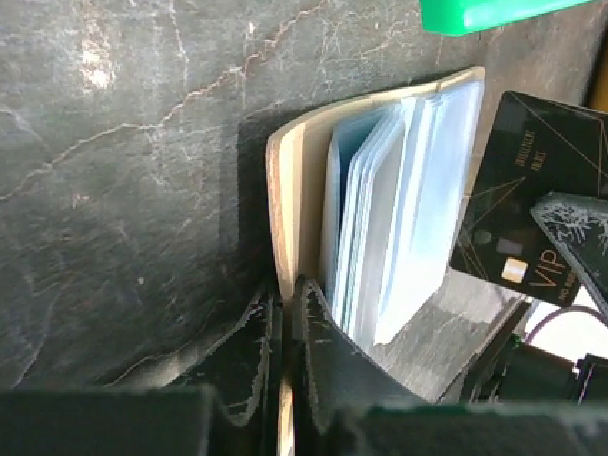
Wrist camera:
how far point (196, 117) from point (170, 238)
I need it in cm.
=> 2.5 cm
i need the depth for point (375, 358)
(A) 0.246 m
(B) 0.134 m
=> A
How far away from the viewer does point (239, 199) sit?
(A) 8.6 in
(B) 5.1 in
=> B
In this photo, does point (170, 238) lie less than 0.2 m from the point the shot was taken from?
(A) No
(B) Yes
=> B
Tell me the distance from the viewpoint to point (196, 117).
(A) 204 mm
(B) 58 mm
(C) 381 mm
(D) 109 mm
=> D
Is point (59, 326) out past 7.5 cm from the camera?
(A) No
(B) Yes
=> B
